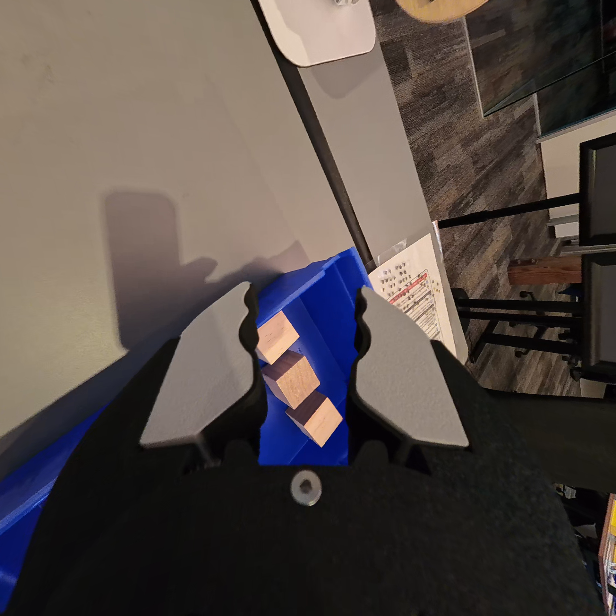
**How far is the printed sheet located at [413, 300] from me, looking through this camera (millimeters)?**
424 millimeters

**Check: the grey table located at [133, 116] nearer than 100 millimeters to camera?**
nope

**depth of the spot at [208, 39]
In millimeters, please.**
226 millimeters

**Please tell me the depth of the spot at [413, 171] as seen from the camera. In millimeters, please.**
396 millimeters

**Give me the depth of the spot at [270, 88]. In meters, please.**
0.261 meters

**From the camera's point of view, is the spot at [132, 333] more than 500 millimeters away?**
nope

